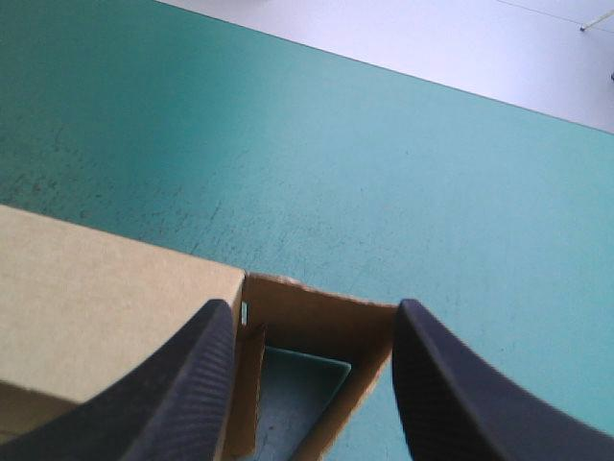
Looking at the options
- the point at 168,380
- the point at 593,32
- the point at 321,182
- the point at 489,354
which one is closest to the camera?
the point at 168,380

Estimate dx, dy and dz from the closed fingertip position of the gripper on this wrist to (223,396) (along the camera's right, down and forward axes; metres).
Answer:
(-0.020, 0.011, -0.013)

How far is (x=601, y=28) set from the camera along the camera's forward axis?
83.6 centimetres

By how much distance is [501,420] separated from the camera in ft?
0.229

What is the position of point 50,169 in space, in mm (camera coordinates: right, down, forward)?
(-269, -41, 504)

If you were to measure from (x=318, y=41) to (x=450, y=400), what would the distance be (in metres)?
0.666

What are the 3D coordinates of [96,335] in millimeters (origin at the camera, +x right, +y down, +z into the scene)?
(-112, 68, 256)

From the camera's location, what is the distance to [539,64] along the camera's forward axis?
748mm

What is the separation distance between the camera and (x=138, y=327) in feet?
0.856

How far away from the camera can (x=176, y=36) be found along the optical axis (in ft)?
2.095

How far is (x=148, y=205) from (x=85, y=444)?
460 mm

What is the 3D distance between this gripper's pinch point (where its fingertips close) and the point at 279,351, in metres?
0.338

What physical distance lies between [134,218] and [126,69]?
216 millimetres

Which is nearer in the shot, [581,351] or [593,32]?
[581,351]

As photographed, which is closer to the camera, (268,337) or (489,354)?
(268,337)

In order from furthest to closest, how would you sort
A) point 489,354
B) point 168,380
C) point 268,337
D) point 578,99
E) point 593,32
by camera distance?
point 593,32 > point 578,99 > point 489,354 > point 268,337 > point 168,380

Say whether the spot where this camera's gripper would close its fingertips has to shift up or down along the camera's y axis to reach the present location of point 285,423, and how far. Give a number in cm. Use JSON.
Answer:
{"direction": "down", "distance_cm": 15.4}

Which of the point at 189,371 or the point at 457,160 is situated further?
the point at 457,160

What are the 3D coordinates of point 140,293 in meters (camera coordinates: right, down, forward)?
(-0.095, 0.049, 0.272)

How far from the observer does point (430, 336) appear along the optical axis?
0.097 metres

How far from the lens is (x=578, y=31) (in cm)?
81.8

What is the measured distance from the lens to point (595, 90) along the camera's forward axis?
73.6 centimetres

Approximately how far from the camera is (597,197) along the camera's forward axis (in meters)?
0.611

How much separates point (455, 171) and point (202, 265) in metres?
0.399

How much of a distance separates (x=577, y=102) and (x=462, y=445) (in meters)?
0.770

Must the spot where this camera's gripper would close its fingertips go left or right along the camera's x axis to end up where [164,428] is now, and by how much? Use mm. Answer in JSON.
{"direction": "left", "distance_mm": 22}

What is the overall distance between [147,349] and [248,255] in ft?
0.778
